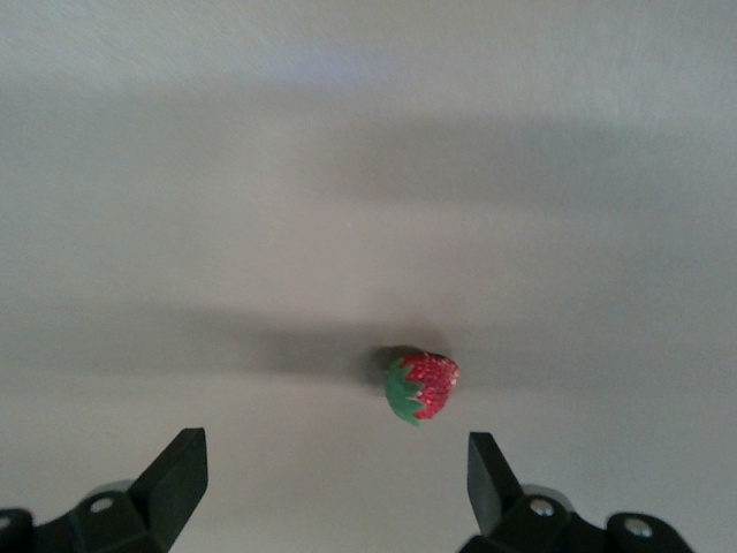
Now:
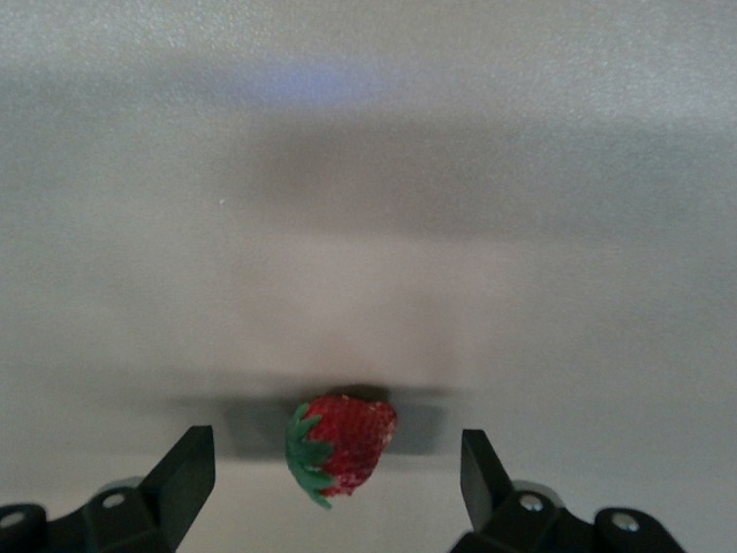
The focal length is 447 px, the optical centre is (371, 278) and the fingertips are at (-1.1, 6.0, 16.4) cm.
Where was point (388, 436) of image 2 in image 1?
[454, 380]
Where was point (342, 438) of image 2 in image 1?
[427, 380]
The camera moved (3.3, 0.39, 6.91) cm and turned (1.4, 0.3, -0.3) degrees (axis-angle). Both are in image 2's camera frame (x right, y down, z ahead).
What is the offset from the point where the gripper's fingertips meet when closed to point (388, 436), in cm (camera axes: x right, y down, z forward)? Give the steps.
In image 1: (454, 380)
Lens distortion: small
With the camera's turn undone = (454, 380) rotated by (-1.4, -0.3, 0.3) degrees = (451, 392)
Shift in x = 451 − 388 = 63 px
Pixels from centre = 451 − 371 = 80 px
Depth = (focal length × move right − pixels from centre × move ahead) / shift = (447 × 3.3 − 80 × 6.91) / 63 = (1475.1 − 552.8) / 63 = 922.3 / 63 = 14.6 cm
Right of the camera = (x − centre x) × depth / focal length = (388 − 371) × 14.6 / 447 = 0.6 cm
Down from the camera = (y − centre y) × depth / focal length = (436 − 278) × 14.6 / 447 = 5.2 cm
From the fingertips = (right, down, depth) − fingertips = (0.6, 5.2, 14.6) − (-1.1, 6.0, 16.4) = (1.7, -0.8, -1.8) cm
Would closing now pinch that exact spot? yes
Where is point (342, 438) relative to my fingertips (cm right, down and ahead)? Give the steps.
In image 1: (427, 380)
Lens distortion: small
With the camera's turn undone = (427, 380) rotated by (-1.4, -0.3, 0.3) degrees = (424, 392)
Shift in x = 424 − 342 = 82 px
Pixels from centre = 424 − 371 = 53 px
Depth = (focal length × move right − pixels from centre × move ahead) / shift = (447 × 3.3 − 53 × 6.91) / 82 = (1475.1 − 366.23) / 82 = 1108.87 / 82 = 13.5 cm
Right of the camera = (x − centre x) × depth / focal length = (342 − 371) × 13.5 / 447 = -0.9 cm
Down from the camera = (y − centre y) × depth / focal length = (438 − 278) × 13.5 / 447 = 4.8 cm
From the fingertips = (right, down, depth) − fingertips = (-0.9, 4.8, 13.5) − (-1.1, 6.0, 16.4) = (0.2, -1.2, -2.9) cm
Would closing now pinch that exact spot? maybe
